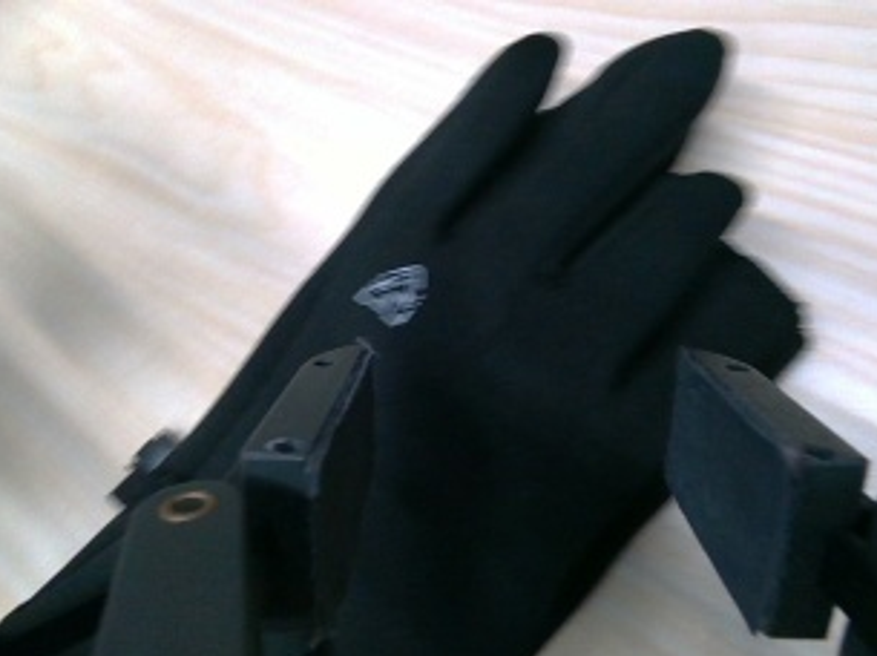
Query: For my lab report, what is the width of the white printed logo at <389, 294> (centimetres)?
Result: Just about 1.7 cm.
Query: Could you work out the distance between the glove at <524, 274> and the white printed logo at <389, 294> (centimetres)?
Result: Roughly 3.5 cm in a straight line.
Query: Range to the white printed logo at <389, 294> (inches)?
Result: Roughly 6.3 in.
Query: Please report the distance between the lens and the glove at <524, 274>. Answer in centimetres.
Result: Looks like 15.2 cm.
